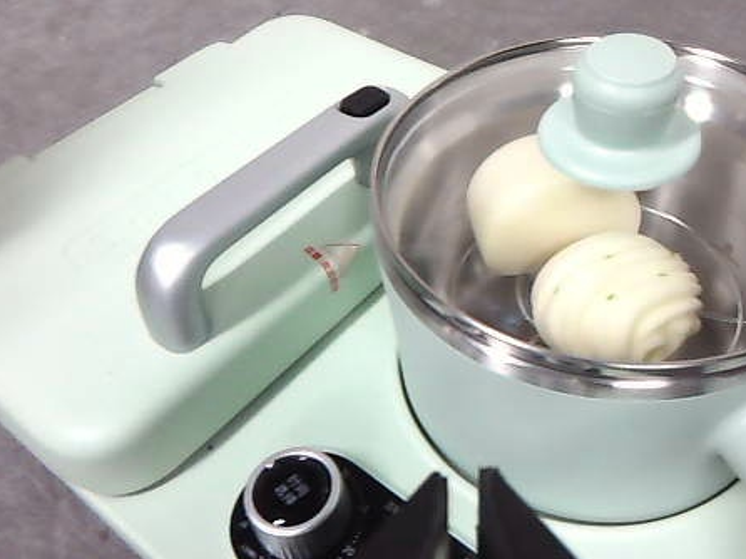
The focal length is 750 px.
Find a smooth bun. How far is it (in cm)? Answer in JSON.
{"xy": [529, 201], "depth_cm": 27.2}
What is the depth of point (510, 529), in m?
0.099
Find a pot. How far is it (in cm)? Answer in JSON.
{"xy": [581, 420], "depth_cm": 21.2}
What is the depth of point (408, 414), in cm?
29.4
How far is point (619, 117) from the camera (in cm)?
21.0
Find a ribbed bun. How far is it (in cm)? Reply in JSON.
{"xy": [618, 298], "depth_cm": 24.3}
